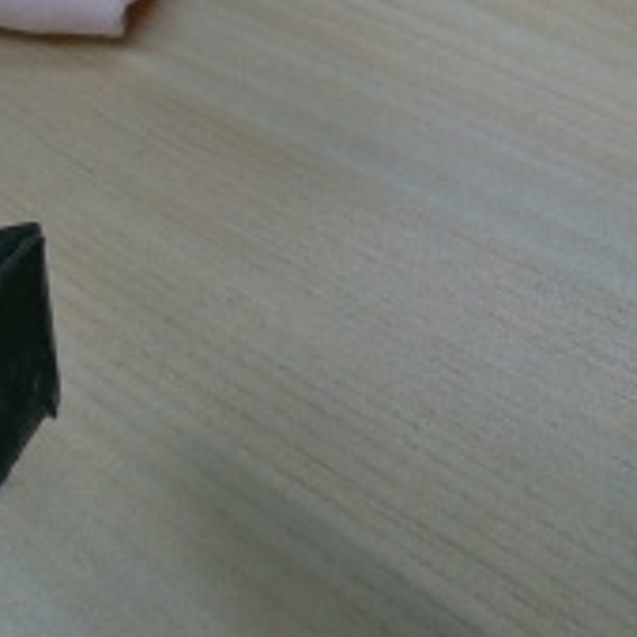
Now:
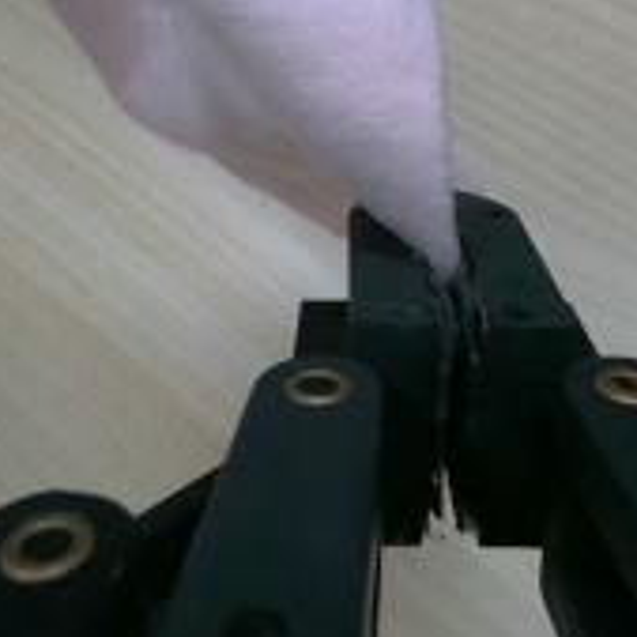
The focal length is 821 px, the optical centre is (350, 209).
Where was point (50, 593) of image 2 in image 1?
on the gripper
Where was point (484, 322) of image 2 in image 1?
on the gripper
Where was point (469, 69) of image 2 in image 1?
out of view
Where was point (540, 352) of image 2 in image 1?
on the gripper
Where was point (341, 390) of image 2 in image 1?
on the gripper
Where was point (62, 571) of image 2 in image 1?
on the gripper
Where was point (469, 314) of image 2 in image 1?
on the gripper
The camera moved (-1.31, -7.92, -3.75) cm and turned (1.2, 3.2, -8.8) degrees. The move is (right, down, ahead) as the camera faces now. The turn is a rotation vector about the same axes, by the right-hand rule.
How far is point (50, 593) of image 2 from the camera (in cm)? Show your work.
Match in image 1: it moves with the camera, so can't triangulate
Depth ≈ 5.3 cm
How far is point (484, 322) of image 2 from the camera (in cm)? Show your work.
Match in image 1: it moves with the camera, so can't triangulate
Depth ≈ 7.8 cm
